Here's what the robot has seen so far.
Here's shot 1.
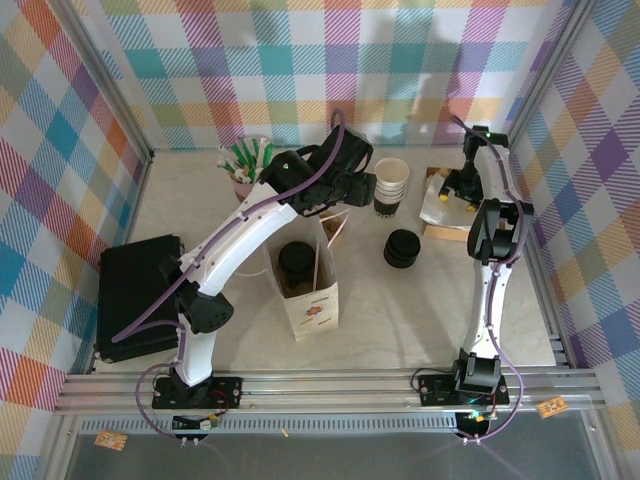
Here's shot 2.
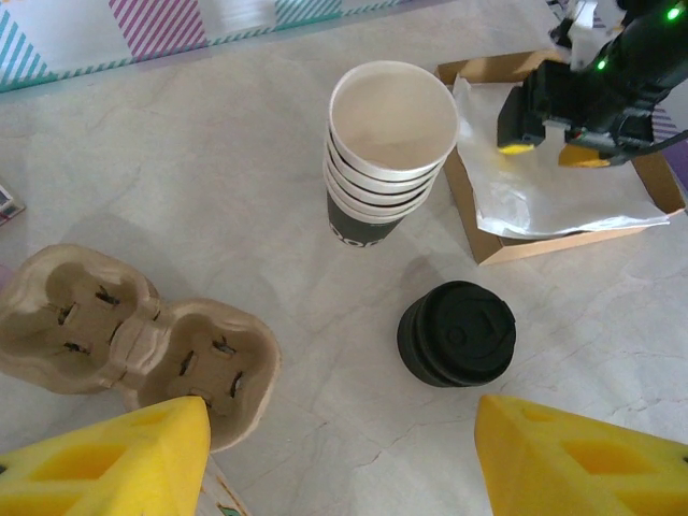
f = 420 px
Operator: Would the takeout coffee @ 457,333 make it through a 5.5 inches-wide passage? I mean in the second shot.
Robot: Yes
